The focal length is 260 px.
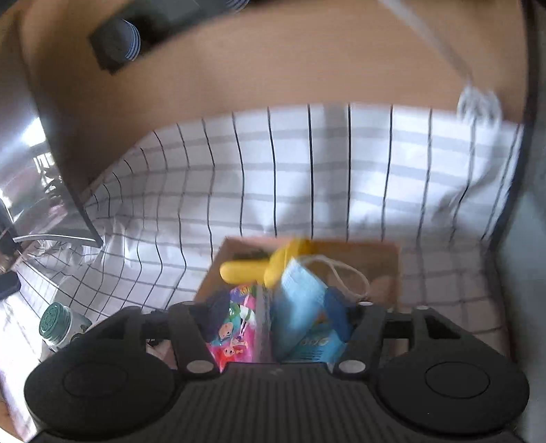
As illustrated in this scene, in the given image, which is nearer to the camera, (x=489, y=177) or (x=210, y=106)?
(x=489, y=177)

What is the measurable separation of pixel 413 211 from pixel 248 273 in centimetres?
19.2

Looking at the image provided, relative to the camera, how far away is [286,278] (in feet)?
0.646

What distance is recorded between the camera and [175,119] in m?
0.322

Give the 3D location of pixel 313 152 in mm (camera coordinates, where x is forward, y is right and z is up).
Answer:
(276, 45, 77)

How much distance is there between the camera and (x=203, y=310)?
0.094 meters

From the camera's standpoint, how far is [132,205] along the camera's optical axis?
0.417m

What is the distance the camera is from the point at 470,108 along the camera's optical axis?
0.557ft

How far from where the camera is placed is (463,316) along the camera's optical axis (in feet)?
0.663

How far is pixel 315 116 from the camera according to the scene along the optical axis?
0.852ft

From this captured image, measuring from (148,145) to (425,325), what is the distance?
0.416 metres

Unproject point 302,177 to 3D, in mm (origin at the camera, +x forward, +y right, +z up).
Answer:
(292, 33, 51)

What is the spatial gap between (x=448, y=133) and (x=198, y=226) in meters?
0.328

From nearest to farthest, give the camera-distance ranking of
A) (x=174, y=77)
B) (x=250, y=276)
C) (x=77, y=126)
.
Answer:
(x=250, y=276), (x=174, y=77), (x=77, y=126)

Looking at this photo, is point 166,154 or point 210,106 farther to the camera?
point 166,154

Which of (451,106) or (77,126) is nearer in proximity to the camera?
(451,106)

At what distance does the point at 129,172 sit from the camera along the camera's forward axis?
1.342ft

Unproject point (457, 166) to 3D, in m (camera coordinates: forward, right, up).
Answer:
(0.203, 0.182, 0.058)

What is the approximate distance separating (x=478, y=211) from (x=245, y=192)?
28.8 cm

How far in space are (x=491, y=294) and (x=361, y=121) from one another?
0.808 feet

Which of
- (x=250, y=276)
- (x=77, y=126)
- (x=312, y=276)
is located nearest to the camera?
(x=312, y=276)

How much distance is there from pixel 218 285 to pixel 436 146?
0.269 m

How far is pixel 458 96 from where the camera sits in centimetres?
19.0
